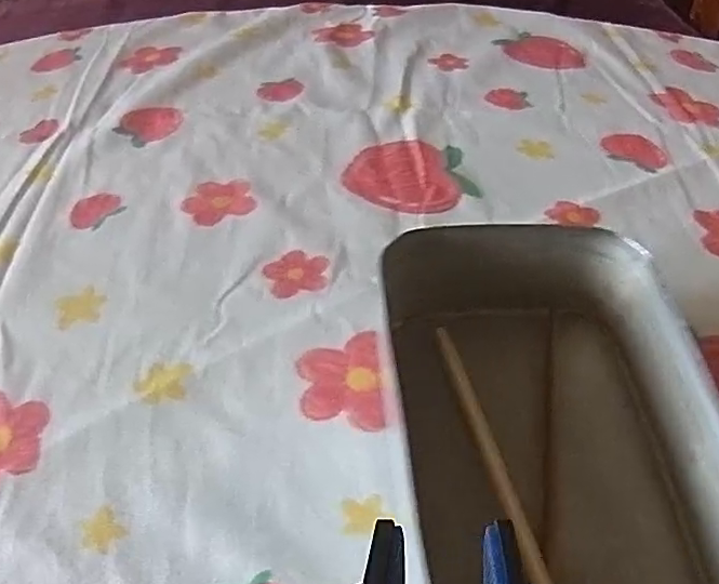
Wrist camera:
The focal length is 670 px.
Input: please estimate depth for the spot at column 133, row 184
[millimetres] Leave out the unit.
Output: 403
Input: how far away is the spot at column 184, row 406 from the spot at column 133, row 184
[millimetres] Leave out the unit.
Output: 181
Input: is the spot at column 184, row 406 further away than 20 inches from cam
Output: no
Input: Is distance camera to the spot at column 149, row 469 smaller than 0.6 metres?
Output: yes
